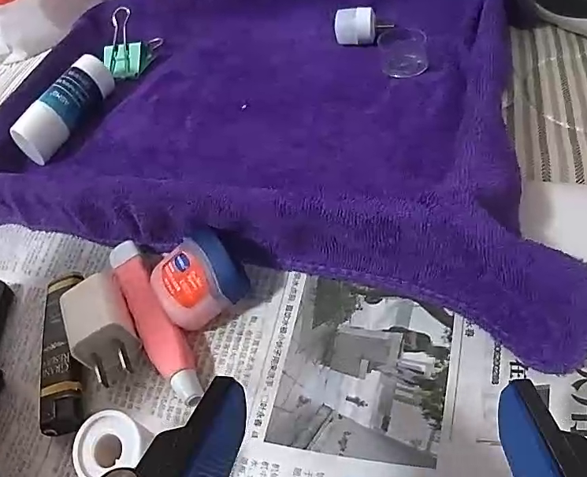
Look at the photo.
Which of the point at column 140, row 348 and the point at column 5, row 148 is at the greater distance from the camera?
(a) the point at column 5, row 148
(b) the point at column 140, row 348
(a)

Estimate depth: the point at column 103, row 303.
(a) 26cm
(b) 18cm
(b)

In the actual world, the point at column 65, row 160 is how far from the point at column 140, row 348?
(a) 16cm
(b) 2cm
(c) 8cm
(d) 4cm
(a)

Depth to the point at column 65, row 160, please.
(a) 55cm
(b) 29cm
(b)

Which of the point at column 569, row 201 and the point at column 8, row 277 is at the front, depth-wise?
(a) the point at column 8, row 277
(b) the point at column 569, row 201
(b)

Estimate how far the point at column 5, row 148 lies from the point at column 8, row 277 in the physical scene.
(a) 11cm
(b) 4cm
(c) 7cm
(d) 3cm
(a)

